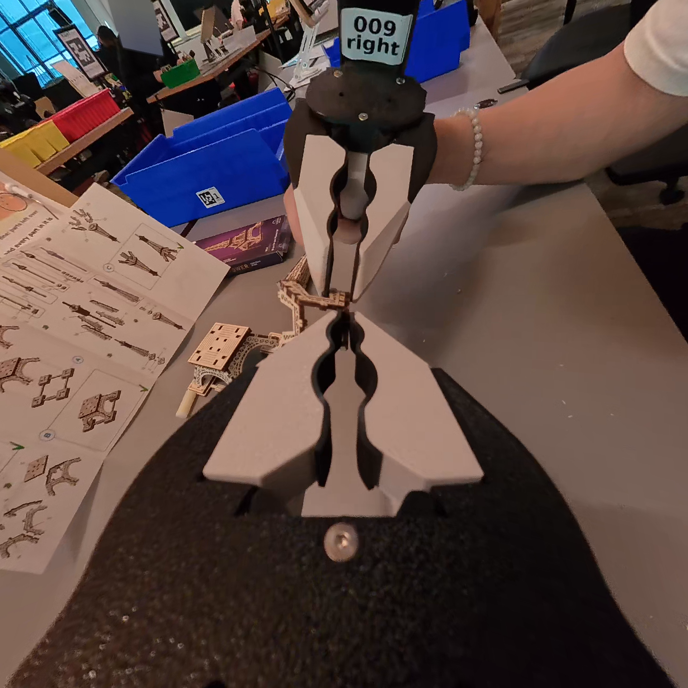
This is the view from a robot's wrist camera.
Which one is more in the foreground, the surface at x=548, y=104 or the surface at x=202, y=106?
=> The surface at x=548, y=104, by the look of it.
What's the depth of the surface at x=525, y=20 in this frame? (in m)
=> It's 3.045 meters away.
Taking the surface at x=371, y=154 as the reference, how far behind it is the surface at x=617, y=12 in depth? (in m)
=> Roughly 0.887 meters farther from the camera.
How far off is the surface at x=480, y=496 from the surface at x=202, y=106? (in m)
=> Somewhere around 3.951 meters.
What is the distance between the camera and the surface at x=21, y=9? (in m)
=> That's 4.391 meters.
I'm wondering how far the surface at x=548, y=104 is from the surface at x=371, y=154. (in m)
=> My estimate is 0.224 meters.
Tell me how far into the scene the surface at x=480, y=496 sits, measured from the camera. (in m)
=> I'd say 0.061 meters.
